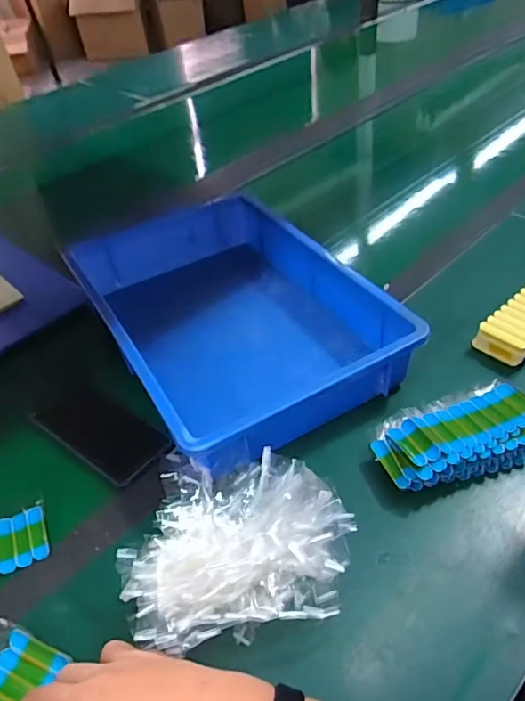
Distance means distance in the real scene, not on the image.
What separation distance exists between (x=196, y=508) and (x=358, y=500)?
0.16 m

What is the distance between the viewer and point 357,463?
0.54 meters

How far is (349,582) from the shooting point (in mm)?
451

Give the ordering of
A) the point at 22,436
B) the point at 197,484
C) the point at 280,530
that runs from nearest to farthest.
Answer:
the point at 280,530
the point at 197,484
the point at 22,436

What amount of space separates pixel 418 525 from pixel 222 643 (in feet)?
0.68

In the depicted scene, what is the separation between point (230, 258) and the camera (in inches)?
37.52

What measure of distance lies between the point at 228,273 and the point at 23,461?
429 millimetres

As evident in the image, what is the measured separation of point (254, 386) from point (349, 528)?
0.745ft

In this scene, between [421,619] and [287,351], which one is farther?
[287,351]

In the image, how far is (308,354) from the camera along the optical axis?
0.68 meters

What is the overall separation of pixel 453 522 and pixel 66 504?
1.278 ft

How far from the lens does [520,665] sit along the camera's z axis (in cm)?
38.7

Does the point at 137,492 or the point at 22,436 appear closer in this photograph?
the point at 137,492

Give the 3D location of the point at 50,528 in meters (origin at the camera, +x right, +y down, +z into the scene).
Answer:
(-0.211, 0.178, 0.533)

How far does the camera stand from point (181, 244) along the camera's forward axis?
859mm

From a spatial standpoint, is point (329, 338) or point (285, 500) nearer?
point (285, 500)

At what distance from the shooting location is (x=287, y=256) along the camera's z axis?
0.80 meters

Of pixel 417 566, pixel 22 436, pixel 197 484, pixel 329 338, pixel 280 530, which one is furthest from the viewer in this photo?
pixel 329 338

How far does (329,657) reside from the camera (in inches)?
16.12

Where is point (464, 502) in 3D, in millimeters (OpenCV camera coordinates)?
(200, 150, 508)

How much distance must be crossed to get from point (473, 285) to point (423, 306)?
81 millimetres

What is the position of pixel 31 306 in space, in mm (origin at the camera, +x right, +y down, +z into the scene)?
(-342, -61, 842)

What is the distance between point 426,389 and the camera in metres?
0.60
